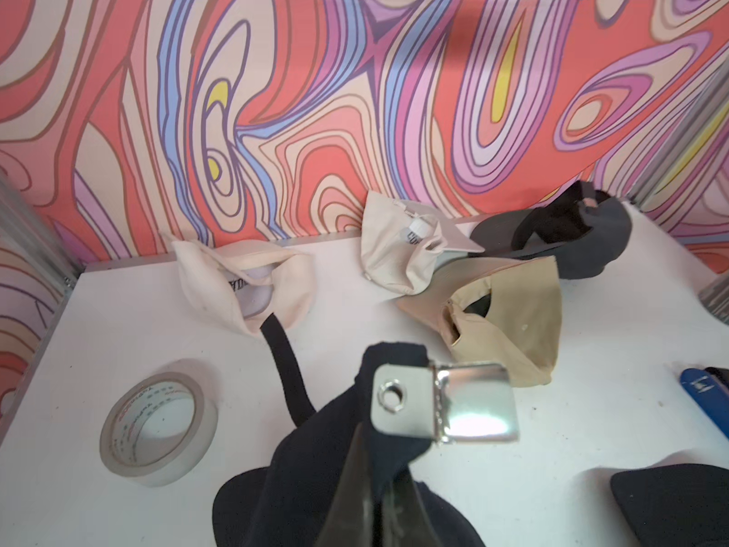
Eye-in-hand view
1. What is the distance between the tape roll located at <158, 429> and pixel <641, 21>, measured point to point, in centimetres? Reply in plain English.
A string stretched from the tape roll located at <158, 429> to pixel <641, 21> would measure 88.2 centimetres.
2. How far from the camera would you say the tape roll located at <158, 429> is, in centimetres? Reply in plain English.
The tape roll located at <158, 429> is at a depth of 36.0 centimetres.
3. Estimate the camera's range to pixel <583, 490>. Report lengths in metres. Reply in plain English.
The camera is separated from pixel <583, 490> by 0.340 metres.
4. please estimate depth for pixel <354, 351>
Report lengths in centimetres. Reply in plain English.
The depth of pixel <354, 351> is 43.2 centimetres.
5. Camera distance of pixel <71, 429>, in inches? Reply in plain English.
Measured from the camera, pixel <71, 429> is 14.1 inches away.
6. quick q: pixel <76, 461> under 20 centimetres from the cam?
No.
